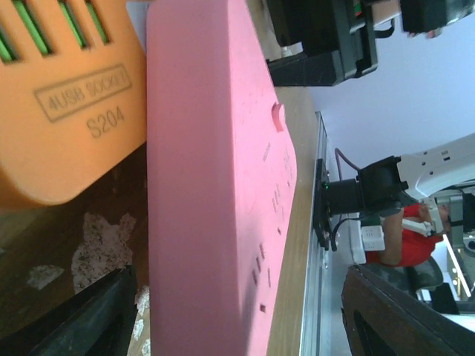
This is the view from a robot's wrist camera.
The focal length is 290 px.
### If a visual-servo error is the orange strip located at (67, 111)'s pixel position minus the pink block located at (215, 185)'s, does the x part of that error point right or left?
Left

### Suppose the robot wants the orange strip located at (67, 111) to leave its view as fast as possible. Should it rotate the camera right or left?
Right

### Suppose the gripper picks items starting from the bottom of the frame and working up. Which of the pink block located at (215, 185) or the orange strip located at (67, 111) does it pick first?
The pink block

